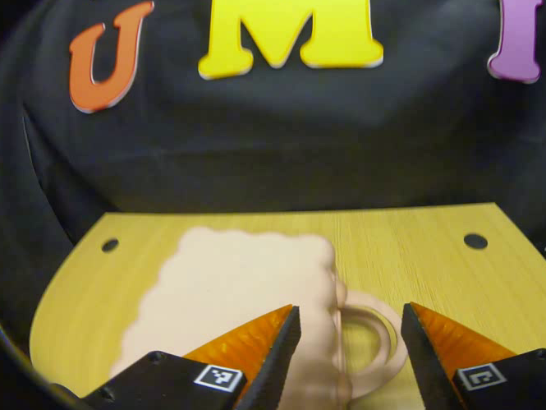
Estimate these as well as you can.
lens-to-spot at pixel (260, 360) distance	3.6 inches
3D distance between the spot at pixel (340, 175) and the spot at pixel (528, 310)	17.7 inches
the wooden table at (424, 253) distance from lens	15.1 inches
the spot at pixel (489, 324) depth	9.2 inches
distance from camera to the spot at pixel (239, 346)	4.1 inches
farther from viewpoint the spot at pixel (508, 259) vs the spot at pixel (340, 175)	The spot at pixel (340, 175)
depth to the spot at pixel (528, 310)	8.6 inches
